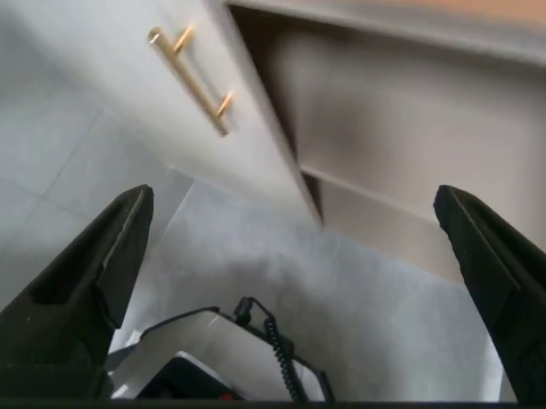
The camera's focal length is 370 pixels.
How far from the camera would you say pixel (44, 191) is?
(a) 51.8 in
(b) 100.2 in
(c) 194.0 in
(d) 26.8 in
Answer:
(d)
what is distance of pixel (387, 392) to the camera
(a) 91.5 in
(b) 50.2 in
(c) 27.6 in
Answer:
(c)
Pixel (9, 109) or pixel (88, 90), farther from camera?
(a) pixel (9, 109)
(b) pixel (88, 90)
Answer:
(b)
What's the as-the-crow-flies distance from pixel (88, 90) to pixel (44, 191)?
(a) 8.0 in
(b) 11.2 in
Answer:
(a)
